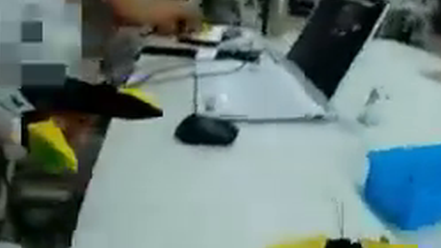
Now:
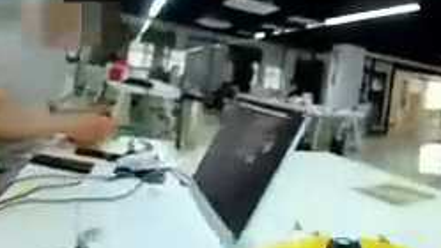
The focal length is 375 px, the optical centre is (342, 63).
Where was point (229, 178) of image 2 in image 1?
[323, 52]
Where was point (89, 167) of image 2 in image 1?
[194, 52]
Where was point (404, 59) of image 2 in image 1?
out of view
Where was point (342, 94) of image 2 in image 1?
out of view
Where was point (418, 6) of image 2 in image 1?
out of view
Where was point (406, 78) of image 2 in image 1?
out of view
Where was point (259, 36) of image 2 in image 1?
out of view
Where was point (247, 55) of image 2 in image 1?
out of view
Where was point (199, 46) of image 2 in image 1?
out of view
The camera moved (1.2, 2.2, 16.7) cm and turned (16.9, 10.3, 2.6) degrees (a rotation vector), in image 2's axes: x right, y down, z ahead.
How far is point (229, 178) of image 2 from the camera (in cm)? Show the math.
Match in image 1: (323, 52)
Lens distortion: too large to triangulate
Estimated depth ~ 60.2 cm
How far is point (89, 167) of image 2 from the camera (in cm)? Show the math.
Match in image 1: (194, 52)
Lens distortion: too large to triangulate
Estimated depth ~ 73.5 cm
